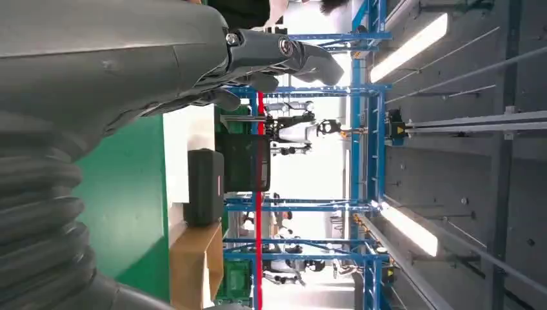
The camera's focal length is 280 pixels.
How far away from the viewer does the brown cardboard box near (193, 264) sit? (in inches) 32.8 in
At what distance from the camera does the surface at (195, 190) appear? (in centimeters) 96.1 cm
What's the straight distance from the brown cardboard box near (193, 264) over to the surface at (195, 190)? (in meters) 0.246 m
